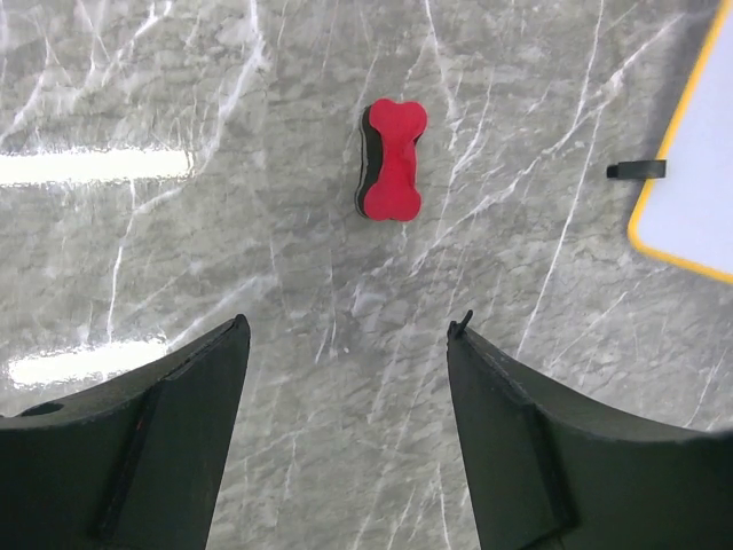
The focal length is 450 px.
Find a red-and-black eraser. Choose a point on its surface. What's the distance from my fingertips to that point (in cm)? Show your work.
Where the fingertips would meet: pixel (347, 331), depth: about 14.9 cm
Red-and-black eraser: pixel (393, 126), depth: about 26.6 cm
Forward = object depth - fingertip depth = 26.6 - 14.9 = 11.7 cm
Right of the fingertips: about 2.3 cm
Down from the fingertips: about -10.7 cm
Total distance = sqrt(forward^2 + right^2 + down^2) = sqrt(11.7^2 + 2.3^2 + (-10.7)^2) = 16.0 cm
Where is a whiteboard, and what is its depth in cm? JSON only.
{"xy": [680, 224], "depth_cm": 32.2}
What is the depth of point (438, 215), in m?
0.31
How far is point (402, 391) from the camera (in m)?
0.33
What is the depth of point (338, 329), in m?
0.30
